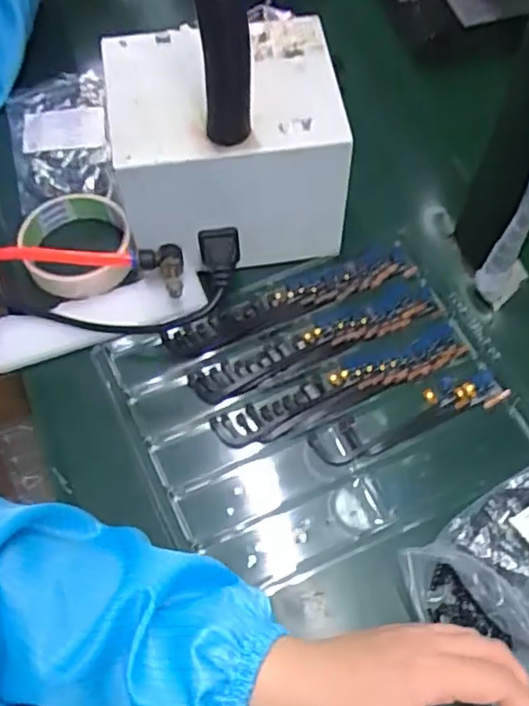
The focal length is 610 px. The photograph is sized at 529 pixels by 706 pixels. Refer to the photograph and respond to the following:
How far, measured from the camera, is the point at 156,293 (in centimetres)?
49.3

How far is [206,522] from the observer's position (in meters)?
0.39

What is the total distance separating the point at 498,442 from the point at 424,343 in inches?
3.71

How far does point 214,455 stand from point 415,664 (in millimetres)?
207

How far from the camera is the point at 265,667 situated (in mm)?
282

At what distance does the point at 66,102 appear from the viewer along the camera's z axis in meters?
0.63

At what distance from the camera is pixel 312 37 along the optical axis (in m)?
0.49

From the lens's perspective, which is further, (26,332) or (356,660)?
(26,332)

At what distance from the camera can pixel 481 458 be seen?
0.41m

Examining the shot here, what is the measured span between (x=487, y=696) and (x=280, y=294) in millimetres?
332

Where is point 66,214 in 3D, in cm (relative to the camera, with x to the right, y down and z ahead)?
(-16.3, -10.6, 54.6)

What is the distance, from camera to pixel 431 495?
0.40 m

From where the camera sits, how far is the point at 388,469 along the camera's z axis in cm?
41.0

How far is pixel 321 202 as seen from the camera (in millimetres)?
489

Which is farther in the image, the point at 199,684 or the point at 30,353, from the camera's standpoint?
the point at 30,353

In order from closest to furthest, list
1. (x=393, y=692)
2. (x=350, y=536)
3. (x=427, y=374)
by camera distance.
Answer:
(x=393, y=692)
(x=350, y=536)
(x=427, y=374)

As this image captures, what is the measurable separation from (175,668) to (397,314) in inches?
12.28

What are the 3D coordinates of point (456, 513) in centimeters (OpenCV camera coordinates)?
(12.9, 10.8, 38.8)

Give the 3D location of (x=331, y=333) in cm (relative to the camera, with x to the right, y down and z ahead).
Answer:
(5.1, -1.0, 47.2)

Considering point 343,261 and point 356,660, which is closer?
point 356,660

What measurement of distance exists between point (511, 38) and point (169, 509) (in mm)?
552

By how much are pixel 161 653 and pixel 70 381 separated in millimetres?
241

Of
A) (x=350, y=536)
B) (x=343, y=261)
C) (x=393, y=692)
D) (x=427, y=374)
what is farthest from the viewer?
(x=343, y=261)
